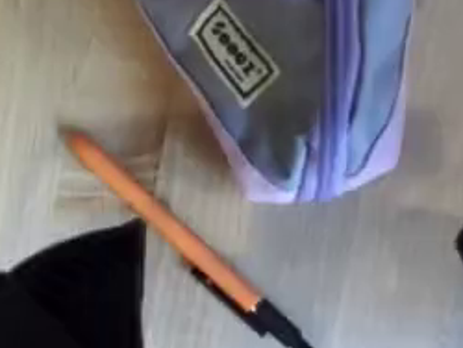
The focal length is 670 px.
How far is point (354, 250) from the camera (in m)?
0.30
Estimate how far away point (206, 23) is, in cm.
25.8
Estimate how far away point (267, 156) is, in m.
0.26
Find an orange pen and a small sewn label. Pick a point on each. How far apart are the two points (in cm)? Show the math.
Orange pen: pixel (213, 271), depth ≈ 30.2 cm
Small sewn label: pixel (241, 63), depth ≈ 25.5 cm
Offset in the image plane ≈ 8.3 cm
Depth offset = 30.2 - 25.5 = 4.7 cm
Straight-line distance = √(offset in the image plane² + depth offset²) = √(8.3² + 4.7²) = 9.5 cm
